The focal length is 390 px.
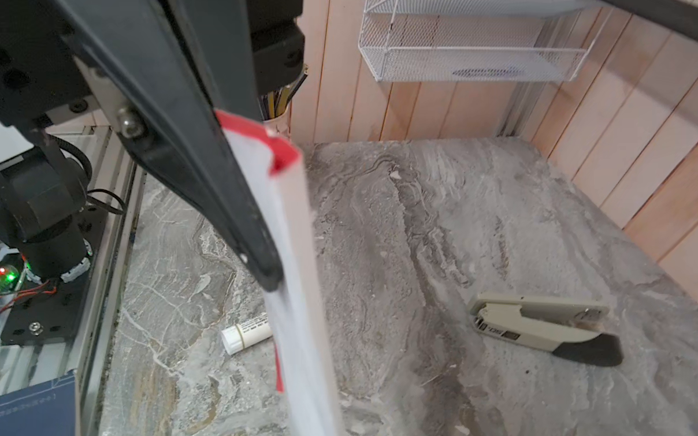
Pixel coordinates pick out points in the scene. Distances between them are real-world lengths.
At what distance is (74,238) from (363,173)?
1.385ft

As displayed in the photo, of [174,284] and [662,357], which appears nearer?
[174,284]

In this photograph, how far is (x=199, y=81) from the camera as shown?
81 millimetres

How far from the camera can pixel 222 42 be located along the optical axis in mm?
82

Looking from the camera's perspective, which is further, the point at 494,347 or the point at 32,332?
the point at 494,347

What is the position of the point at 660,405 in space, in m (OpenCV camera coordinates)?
(0.311, 0.180, 0.428)

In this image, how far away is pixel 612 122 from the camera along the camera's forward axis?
681mm

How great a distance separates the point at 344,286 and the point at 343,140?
15.39 inches

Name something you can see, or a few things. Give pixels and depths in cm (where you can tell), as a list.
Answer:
- glue stick (246, 334): 37.4 cm
- stapler (542, 319): 45.7 cm
- letter (303, 325)

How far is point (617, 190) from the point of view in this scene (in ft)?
2.184

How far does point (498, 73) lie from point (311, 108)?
310 millimetres

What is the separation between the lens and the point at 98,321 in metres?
0.376

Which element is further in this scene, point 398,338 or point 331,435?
point 398,338

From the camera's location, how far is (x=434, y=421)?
14.54 inches

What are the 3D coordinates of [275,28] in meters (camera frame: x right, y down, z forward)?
(-0.027, -0.063, 0.140)

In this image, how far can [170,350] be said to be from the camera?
14.56 inches

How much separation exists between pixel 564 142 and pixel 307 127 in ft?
1.515

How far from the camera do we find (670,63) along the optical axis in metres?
0.607
